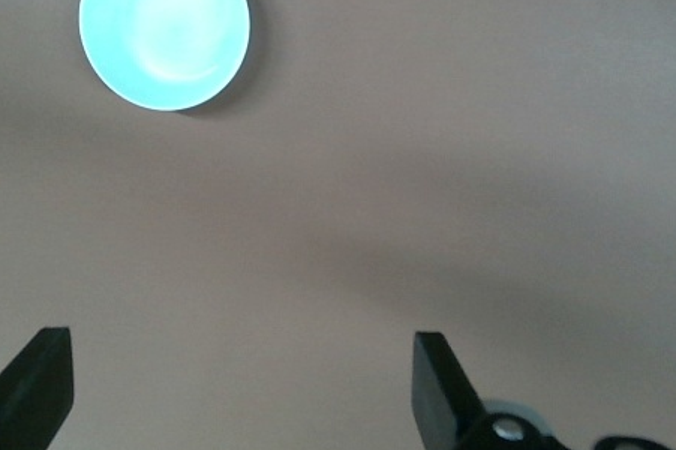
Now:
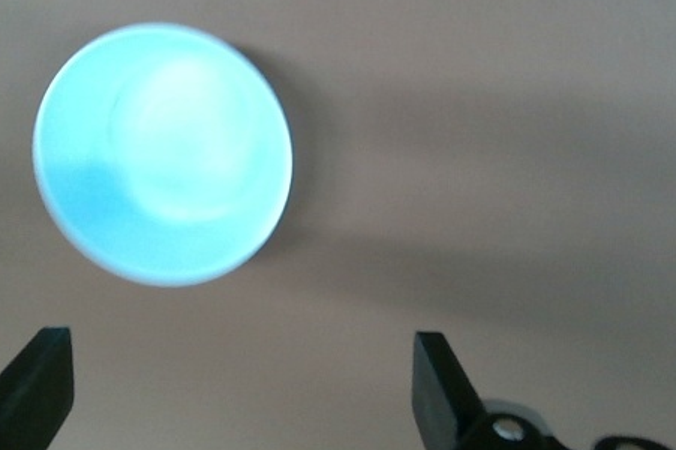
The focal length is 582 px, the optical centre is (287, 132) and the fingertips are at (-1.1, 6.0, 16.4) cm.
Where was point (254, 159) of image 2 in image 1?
[225, 42]
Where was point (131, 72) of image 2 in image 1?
out of view
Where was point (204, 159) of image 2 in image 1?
[190, 39]
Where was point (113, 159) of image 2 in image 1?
[126, 31]
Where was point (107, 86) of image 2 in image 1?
out of view
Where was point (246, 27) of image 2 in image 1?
out of view
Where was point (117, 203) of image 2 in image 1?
[126, 59]
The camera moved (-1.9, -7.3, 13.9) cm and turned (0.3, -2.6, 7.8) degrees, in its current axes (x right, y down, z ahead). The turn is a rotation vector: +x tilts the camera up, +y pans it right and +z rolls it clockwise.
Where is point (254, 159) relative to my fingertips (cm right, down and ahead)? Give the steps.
In image 1: (225, 42)
Lens distortion: small
With the camera's turn undone = (225, 42) rotated by (-0.3, 2.6, -7.8) degrees = (240, 53)
Disparity in y = 53 − 159 = -106 px
Pixels from centre = 53 − 132 = -79 px
Depth = (focal length × move down − pixels from centre × move ahead) / disparity = (582 × (-7.3) − (-79) × 13.9) / (-106) = (-4248.6 − (-1098.1)) / (-106) = -3150.5 / (-106) = 29.7 cm
Right of the camera = (x − centre x) × depth / focal length = (254 − 287) × 29.7 / 582 = -1.7 cm
Down from the camera = (y − centre y) × depth / focal length = (159 − 132) × 29.7 / 582 = 1.4 cm
Offset = (right, down, depth) − fingertips = (-1.7, 1.4, 29.7) − (-1.1, 6.0, 16.4) = (-0.6, -4.6, 13.3) cm
If I closed now, would that point be between the fingertips? no
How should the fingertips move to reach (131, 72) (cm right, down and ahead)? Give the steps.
In image 1: out of view, so can't triangulate
Depth ≈ 28.5 cm
Right of the camera = (x − centre x) × depth / focal length = (131 − 287) × 28.5 / 582 = -7.6 cm
Down from the camera = (y − centre y) × depth / focal length = (72 − 132) × 28.5 / 582 = -2.9 cm
Offset = (right, down, depth) − fingertips = (-7.6, -2.9, 28.5) − (-1.1, 6.0, 16.4) = (-6.5, -8.9, 12.1) cm
If I closed now, would that point be between the fingertips? no
